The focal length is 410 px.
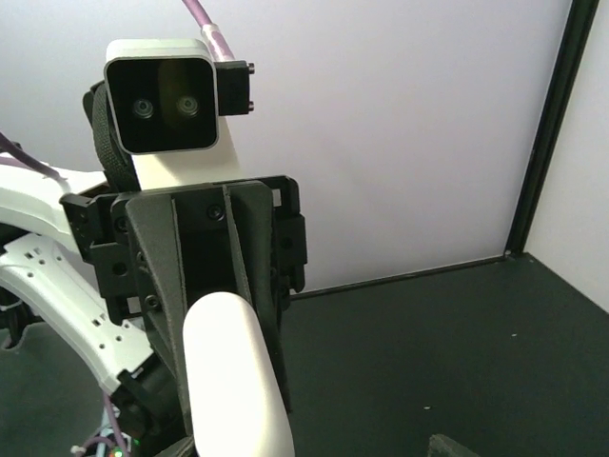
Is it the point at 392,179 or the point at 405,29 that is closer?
the point at 405,29

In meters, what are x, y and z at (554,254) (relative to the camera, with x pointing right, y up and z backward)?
(0.519, -0.054, -0.850)

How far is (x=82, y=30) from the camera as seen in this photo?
0.542 meters

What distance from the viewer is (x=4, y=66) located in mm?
541

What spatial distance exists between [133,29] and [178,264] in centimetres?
52.5

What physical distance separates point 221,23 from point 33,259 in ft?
1.279

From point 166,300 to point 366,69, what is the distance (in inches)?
23.85

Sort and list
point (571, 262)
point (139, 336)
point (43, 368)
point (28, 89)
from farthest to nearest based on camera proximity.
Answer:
point (571, 262) > point (43, 368) > point (28, 89) > point (139, 336)

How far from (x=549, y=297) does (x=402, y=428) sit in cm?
42.4

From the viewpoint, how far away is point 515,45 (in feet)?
2.318

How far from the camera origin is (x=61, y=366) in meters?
0.638

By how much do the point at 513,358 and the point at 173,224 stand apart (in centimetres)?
64.6

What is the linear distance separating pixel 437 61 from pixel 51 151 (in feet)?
2.044

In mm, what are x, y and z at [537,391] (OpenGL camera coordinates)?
(336, -236, -590)

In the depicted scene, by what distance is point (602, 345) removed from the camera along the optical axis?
66.5 centimetres

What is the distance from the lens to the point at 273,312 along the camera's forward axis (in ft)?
0.503

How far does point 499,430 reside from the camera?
1.772ft

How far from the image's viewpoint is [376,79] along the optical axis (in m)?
0.673

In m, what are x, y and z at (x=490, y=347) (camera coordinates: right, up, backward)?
(0.302, -0.192, -0.666)

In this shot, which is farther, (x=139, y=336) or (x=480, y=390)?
(x=480, y=390)

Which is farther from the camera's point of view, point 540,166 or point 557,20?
point 540,166

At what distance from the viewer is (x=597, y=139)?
71.5 cm

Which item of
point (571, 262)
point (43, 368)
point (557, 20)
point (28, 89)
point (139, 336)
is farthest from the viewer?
point (571, 262)
